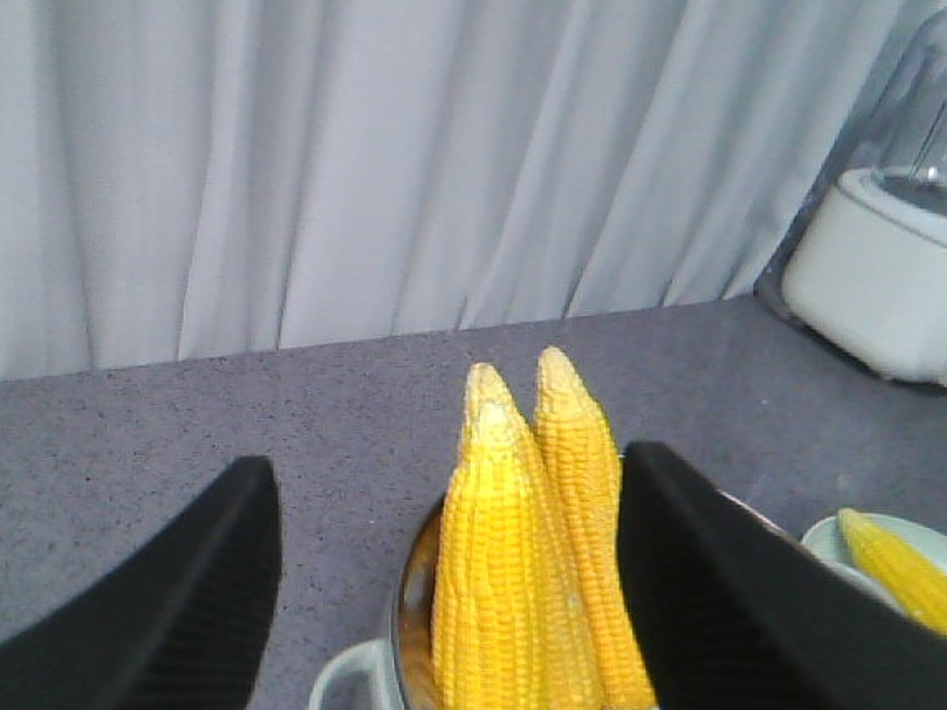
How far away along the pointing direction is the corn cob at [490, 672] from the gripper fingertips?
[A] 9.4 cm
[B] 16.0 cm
[B]
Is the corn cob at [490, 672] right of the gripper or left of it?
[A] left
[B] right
[B]
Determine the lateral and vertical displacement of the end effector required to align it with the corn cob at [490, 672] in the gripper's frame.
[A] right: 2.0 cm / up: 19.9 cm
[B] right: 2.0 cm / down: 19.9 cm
[B]
